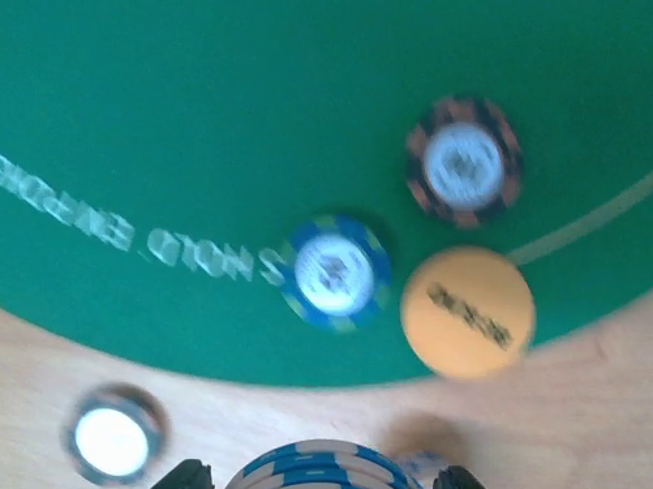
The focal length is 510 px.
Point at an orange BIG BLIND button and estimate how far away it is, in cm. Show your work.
Location: (468, 313)
Edges: (402, 312), (535, 312)
Apparent size = 535 - 402 = 133 px
Real size ≈ 4.9 cm
Depth = focal length × real size / apparent size = 510 × 4.9 / 133 = 18.8 cm
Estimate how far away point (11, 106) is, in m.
0.191
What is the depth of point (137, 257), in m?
0.197
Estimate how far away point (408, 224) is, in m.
0.191
